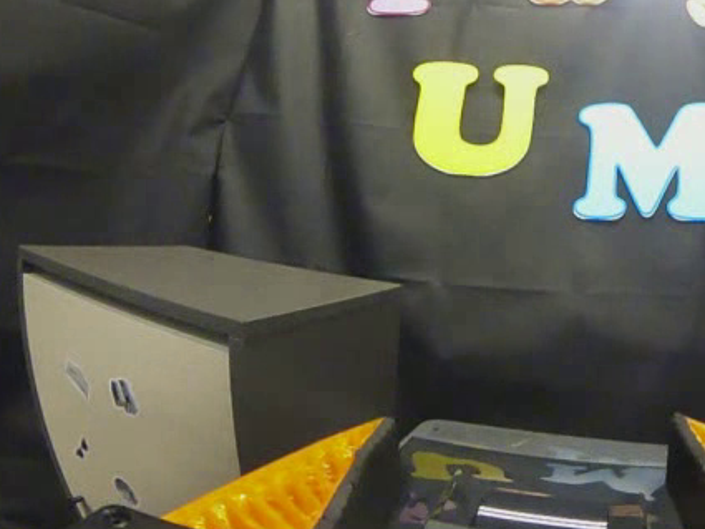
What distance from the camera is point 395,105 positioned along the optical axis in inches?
49.27

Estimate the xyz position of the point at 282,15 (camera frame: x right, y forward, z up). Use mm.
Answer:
(-233, 1296, 724)

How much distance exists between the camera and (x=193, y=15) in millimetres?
1174

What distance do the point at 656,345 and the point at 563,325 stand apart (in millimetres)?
199

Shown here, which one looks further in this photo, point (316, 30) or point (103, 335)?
point (316, 30)

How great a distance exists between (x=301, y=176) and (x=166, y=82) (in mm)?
420

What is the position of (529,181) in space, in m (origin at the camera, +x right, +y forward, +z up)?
(0.382, 1.122, 0.207)

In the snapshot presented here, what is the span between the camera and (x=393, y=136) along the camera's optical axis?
4.079 feet

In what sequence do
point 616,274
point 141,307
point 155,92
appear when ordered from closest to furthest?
point 141,307 < point 616,274 < point 155,92

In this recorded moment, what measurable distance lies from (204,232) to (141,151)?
0.273 meters

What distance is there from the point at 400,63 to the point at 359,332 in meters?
0.956

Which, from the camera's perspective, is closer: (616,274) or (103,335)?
(103,335)

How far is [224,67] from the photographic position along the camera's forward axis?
1.275 m

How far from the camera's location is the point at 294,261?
127.7 cm

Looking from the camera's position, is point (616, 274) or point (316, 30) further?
point (316, 30)

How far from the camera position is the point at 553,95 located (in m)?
1.122

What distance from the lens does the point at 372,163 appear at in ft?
4.078

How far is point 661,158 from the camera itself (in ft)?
3.239

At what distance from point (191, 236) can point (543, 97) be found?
90.5cm

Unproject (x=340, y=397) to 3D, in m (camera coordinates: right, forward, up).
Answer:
(-0.018, 0.533, -0.150)

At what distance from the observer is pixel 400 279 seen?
1.211m

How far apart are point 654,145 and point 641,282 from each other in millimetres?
349

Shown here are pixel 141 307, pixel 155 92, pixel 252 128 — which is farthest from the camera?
pixel 252 128
